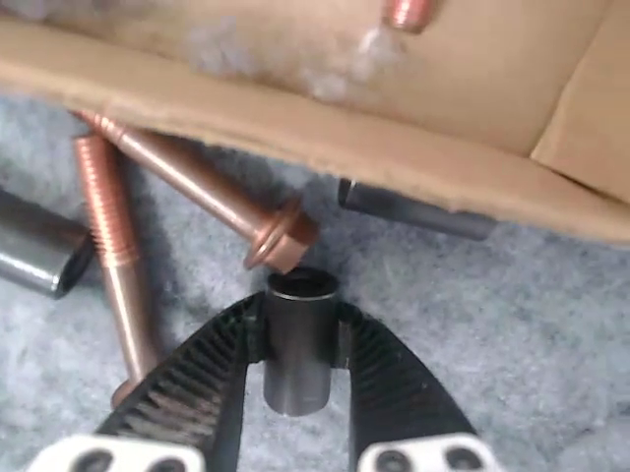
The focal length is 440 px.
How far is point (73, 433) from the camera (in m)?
0.13
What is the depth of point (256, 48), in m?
0.09
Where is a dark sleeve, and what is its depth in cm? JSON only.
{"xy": [297, 355], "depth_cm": 10.8}
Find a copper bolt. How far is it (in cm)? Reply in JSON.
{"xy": [188, 181], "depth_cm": 9.2}
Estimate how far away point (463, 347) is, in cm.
11.7
